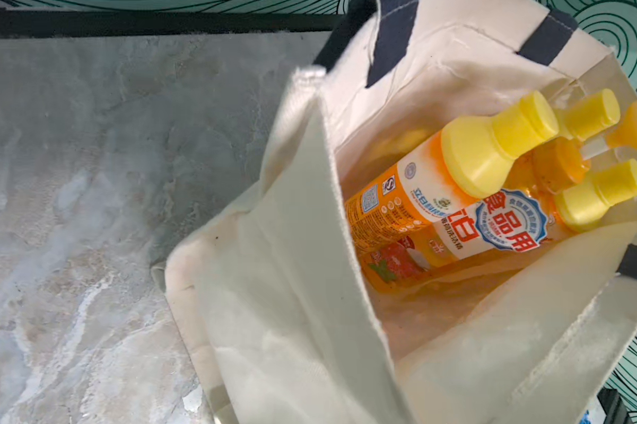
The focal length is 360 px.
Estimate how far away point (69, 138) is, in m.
0.290
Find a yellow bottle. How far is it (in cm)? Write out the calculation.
Position in the image: (454, 170)
Opposite edges: (432, 135), (468, 205)
Apparent size = √((468 − 432)² + (205 − 135)²) = 79 px
Actual size ≈ 5.2 cm
Depth = focal length × actual size ÷ apparent size = 360 × 5.2 ÷ 79 = 23.7 cm
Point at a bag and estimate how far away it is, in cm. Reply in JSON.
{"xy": [320, 404], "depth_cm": 16.3}
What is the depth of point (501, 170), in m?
0.233
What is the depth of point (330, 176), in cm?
10.9
